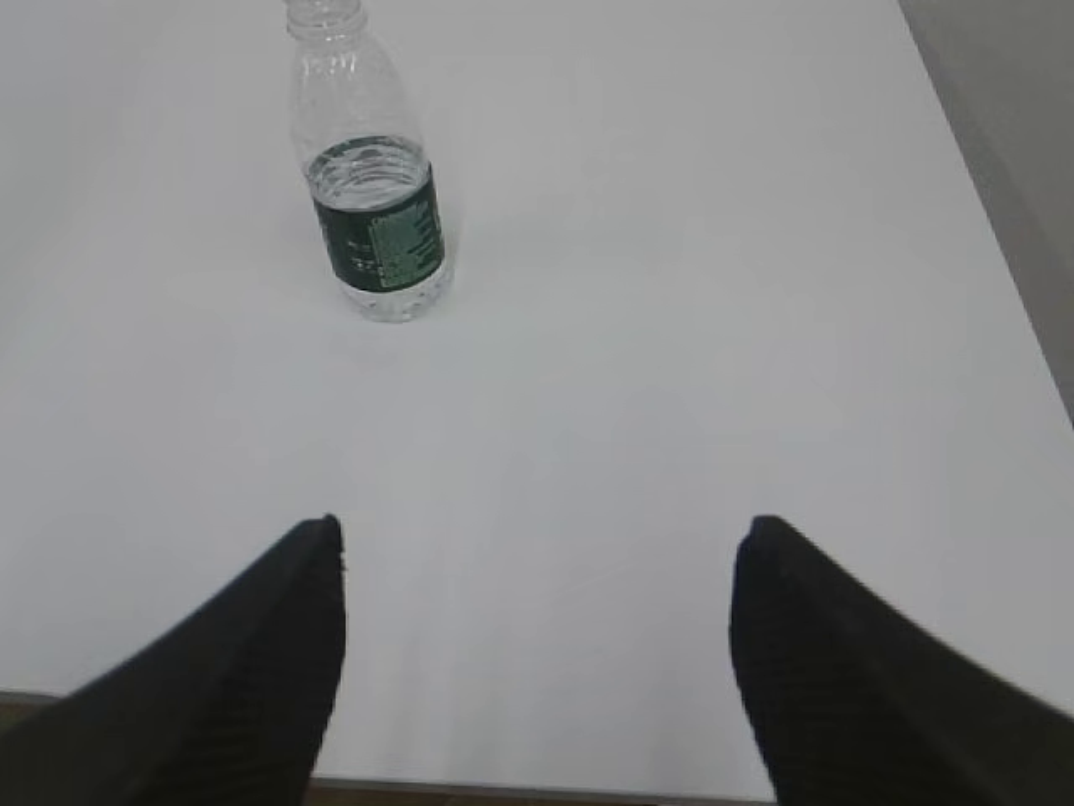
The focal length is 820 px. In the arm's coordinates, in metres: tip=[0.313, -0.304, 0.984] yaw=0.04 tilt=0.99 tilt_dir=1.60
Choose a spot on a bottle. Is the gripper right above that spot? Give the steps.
Bottle: at (356, 135)
Spot straight below the gripper: (511, 762)
Gap right in the image ≈ -0.070 m
Gap up in the image ≈ 0.242 m
Image right, in the arm's axes = (cos(yaw), sin(yaw)) = (cos(0.04), sin(0.04)) = (0.999, 0.040)
Image up, in the arm's axes = (-sin(yaw), cos(yaw)) = (-0.040, 0.999)
Move = gap right × image right + gap up × image up = -0.070 × (0.999, 0.040) + 0.242 × (-0.040, 0.999) = (-0.080, 0.239) m
New position = tip + move = (0.313, -0.304) + (-0.080, 0.239) = (0.233, -0.065) m
Length of the move = √((-0.080)² + 0.239²) = 0.252 m
Lined up (within 0.02 m)? 0.252 ≥ 0.02, so no
